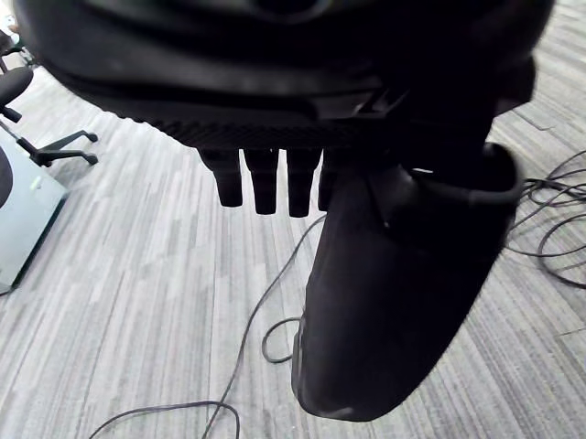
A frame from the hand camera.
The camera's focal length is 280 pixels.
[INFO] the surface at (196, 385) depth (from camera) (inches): 23.7
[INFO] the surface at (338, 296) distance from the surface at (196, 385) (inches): 26.3
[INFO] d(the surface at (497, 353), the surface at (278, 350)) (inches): 15.8
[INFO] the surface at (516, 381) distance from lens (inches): 16.9
